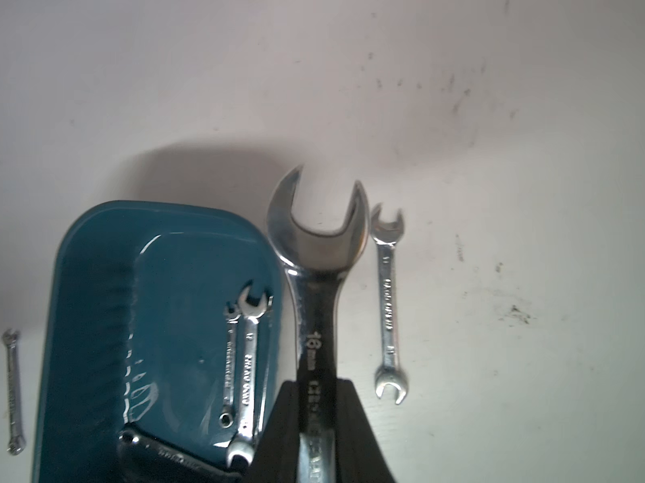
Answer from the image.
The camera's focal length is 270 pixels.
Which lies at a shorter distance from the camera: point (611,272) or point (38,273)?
point (611,272)
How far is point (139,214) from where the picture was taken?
around 20.5 centimetres
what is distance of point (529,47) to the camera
around 23.5 centimetres
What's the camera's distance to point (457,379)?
around 22.9 centimetres
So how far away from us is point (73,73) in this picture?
around 26.3 centimetres
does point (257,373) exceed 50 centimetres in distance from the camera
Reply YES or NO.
NO
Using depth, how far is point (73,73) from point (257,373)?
around 33.2 centimetres
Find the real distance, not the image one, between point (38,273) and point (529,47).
around 49.3 centimetres
